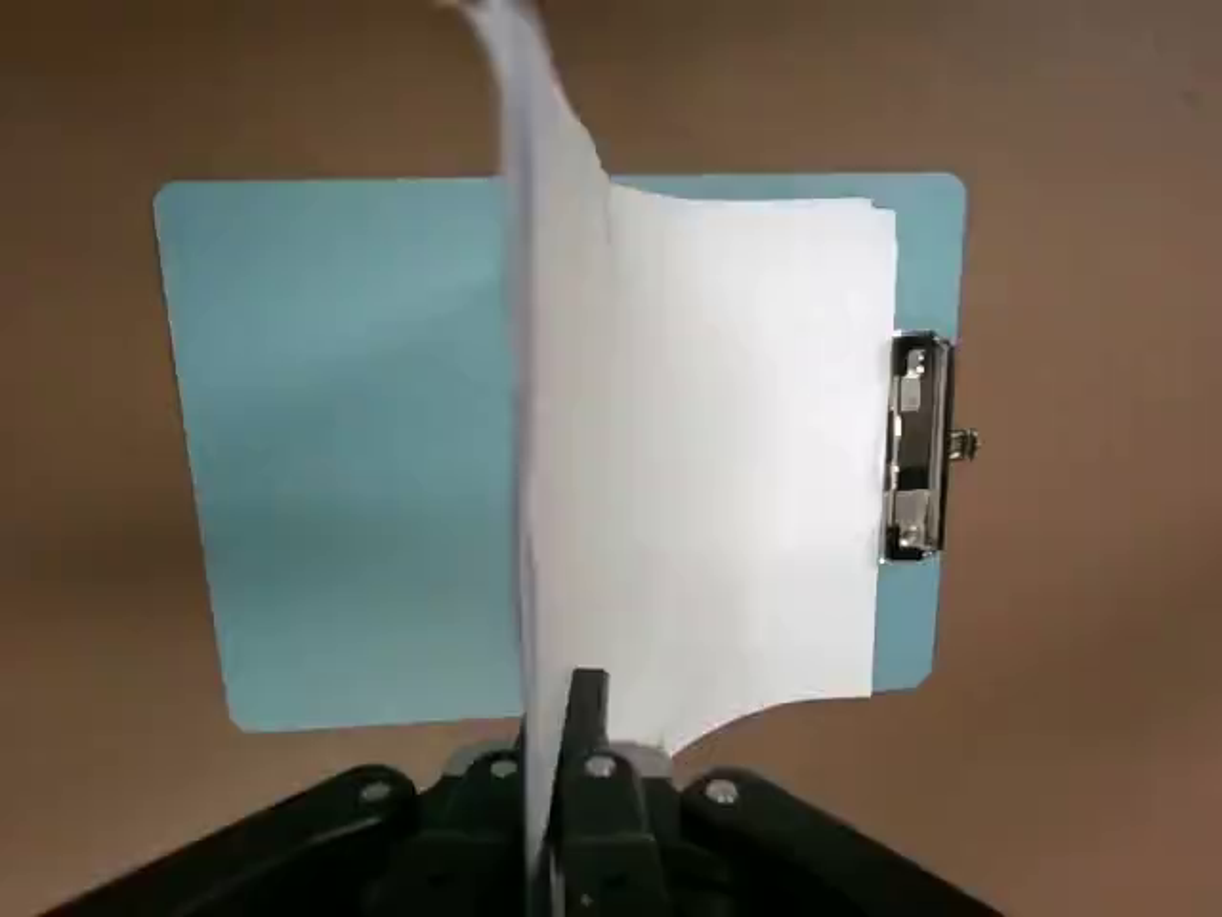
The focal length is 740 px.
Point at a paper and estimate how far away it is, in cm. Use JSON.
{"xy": [707, 342], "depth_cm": 28.7}
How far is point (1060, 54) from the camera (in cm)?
28.4
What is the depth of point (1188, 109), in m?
0.293
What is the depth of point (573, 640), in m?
0.301
